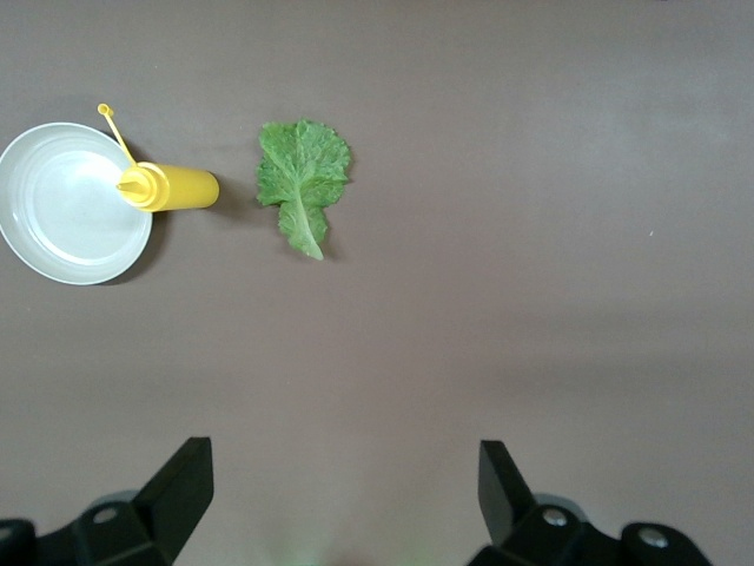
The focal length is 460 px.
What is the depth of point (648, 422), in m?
0.618
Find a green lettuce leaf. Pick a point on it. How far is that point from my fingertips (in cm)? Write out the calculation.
Where the fingertips would meet: pixel (350, 451), depth ≈ 16.4 cm
Green lettuce leaf: pixel (302, 177), depth ≈ 55.1 cm
Ahead = object depth - fingertip depth = 55.1 - 16.4 = 38.7 cm
Right of the fingertips ≈ -8.4 cm
Down from the fingertips ≈ -19.0 cm
Distance = √(ahead² + right² + down²) = √(38.7² + (-8.4)² + (-19.0)²) = 43.9 cm
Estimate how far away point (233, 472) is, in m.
0.647
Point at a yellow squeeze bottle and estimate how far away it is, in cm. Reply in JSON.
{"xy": [153, 188], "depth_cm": 43.2}
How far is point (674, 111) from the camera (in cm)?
54.8
